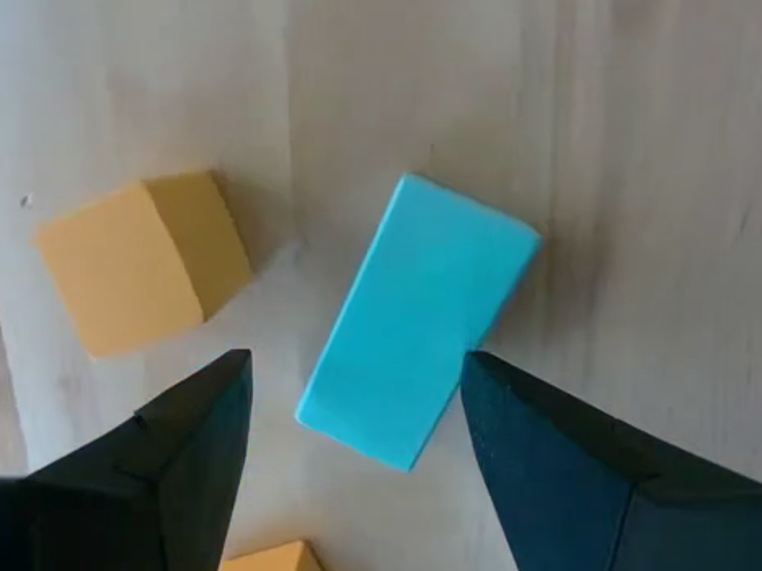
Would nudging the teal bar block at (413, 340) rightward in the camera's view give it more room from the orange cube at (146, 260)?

yes

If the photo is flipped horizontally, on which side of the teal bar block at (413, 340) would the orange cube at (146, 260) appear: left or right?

right

